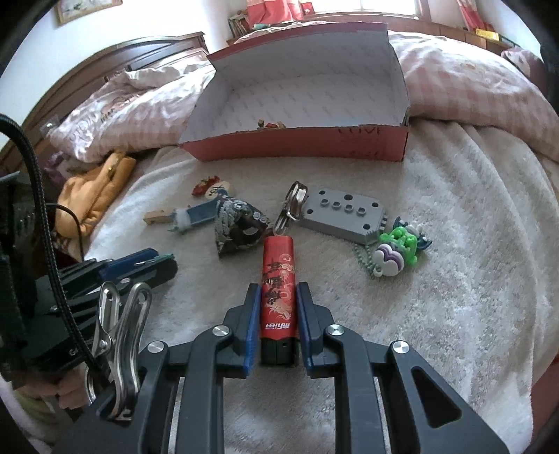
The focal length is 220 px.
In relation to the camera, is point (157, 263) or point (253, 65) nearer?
point (157, 263)

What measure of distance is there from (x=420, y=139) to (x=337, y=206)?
6.38 inches

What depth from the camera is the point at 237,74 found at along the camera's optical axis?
0.285 m

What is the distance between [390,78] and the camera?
215mm

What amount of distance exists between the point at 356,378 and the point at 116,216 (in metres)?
0.393

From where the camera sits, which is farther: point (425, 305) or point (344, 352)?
point (425, 305)

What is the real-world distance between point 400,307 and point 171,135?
45.3 centimetres

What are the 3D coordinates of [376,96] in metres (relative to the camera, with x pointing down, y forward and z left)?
(-0.180, 0.216, -0.126)

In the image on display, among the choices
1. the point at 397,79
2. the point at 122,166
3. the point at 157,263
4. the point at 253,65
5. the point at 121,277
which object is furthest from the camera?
the point at 122,166

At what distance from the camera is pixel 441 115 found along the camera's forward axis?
19.3cm

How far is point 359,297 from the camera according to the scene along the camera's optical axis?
12.1 centimetres

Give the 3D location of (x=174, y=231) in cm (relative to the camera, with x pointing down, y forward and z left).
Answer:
(-0.4, 20.7, 11.1)

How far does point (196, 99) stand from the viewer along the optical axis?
0.346m

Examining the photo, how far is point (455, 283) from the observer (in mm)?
103

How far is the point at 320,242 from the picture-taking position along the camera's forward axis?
15.3cm

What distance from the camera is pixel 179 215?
0.193 m

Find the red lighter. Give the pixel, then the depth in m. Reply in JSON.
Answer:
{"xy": [278, 279], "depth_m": 0.121}
